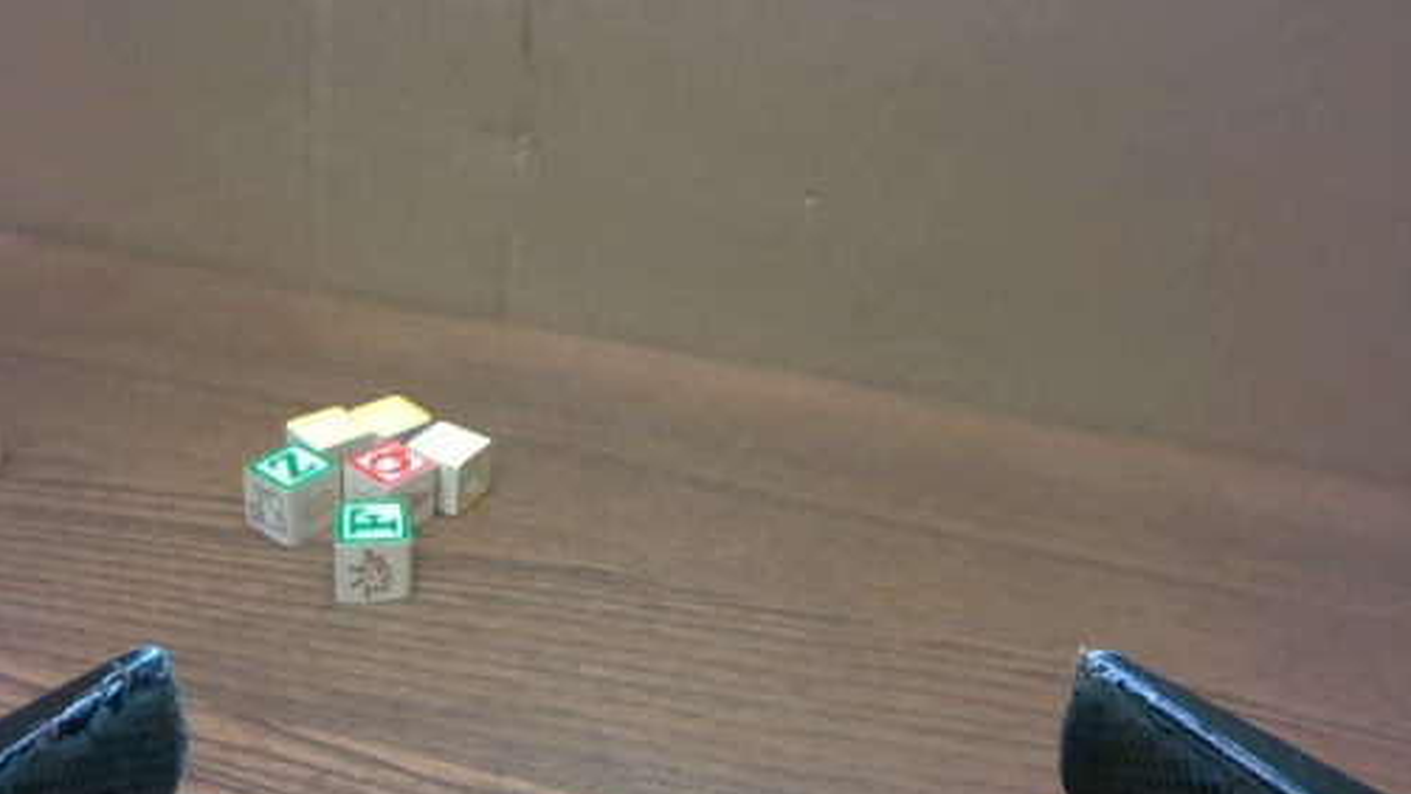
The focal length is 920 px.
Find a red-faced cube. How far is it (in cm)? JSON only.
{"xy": [390, 471], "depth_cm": 40.8}
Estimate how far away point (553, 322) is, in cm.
65.3
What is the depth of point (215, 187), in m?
0.66
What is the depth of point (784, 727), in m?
0.34
